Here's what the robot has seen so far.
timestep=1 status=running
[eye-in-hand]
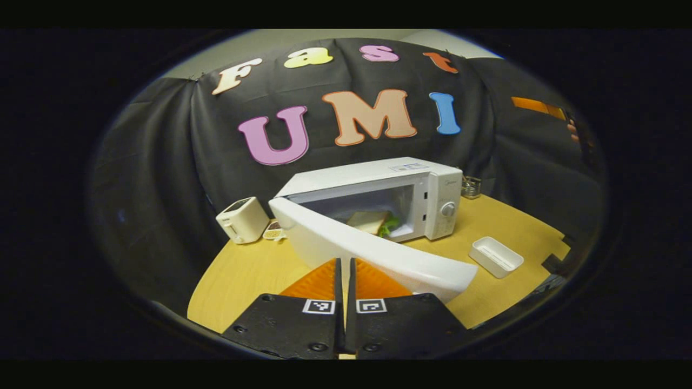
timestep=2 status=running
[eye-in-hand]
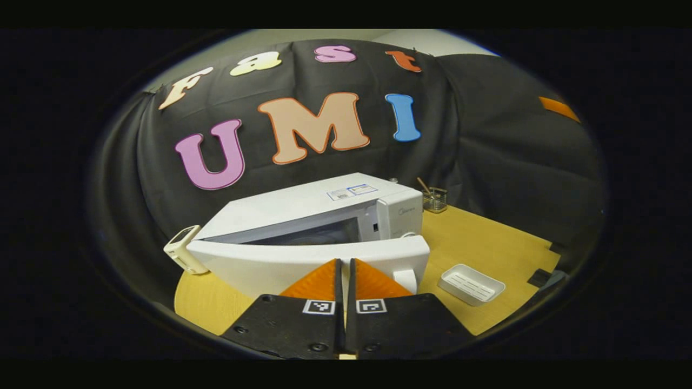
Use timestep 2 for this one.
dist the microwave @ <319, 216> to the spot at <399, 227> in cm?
14.0 centimeters.
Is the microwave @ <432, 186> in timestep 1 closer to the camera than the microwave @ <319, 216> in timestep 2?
No.
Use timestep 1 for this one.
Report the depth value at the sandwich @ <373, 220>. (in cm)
44.8 centimeters.
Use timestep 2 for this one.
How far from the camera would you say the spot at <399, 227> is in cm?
28.9 centimeters.
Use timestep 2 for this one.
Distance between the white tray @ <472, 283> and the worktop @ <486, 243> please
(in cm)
19.0 centimeters.
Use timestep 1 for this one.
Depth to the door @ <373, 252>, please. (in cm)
15.2 centimeters.
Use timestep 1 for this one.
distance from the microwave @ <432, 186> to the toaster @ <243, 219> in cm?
61.6 centimeters.
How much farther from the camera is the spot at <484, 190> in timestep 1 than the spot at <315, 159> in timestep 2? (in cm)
17.0 centimeters.
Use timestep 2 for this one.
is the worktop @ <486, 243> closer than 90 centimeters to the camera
Yes.
